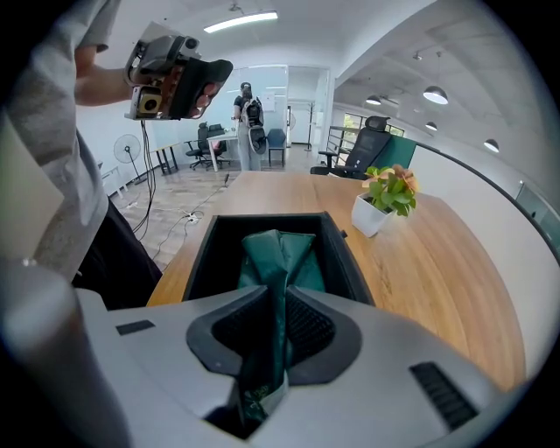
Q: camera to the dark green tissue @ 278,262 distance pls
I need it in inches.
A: roughly 4.7 in
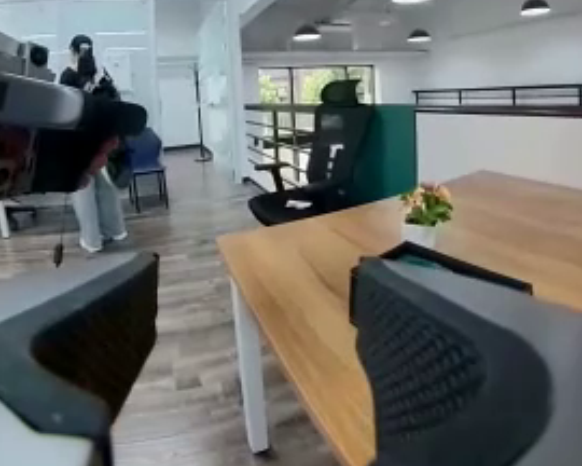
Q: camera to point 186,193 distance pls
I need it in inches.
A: roughly 149.8 in
